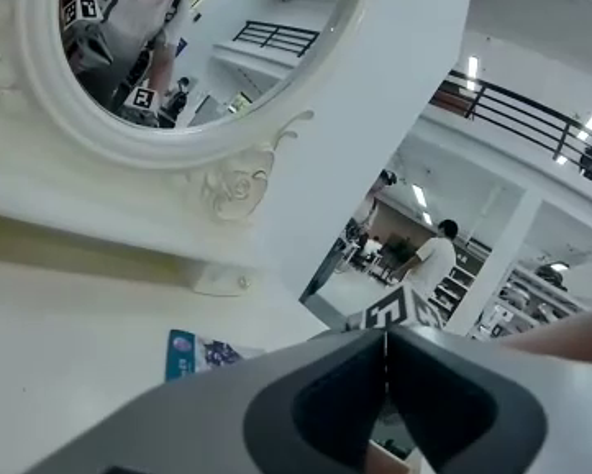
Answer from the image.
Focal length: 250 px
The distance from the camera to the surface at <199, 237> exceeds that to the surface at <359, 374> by 36.8 cm.
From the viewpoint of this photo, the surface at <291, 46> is 396.2 cm away.
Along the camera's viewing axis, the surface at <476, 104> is 234.8 cm out.
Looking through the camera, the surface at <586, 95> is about 175.4 cm away.
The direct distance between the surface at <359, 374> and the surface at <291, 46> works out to 525.4 cm.
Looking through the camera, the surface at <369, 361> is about 9.0 cm away.
